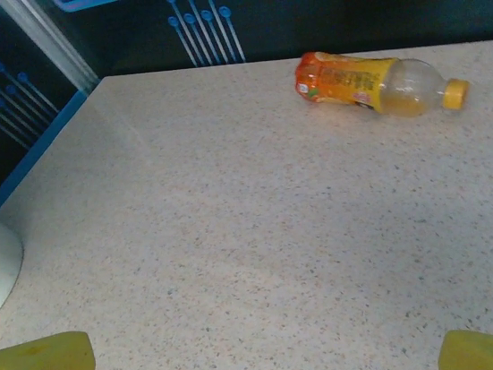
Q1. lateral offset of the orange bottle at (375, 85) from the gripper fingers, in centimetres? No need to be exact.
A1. 13 centimetres to the right, roughly.

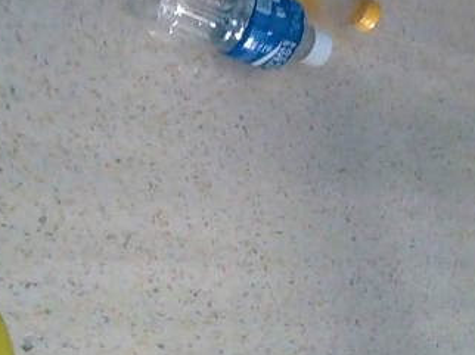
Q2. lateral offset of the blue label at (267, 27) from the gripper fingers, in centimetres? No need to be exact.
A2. 2 centimetres to the left, roughly.

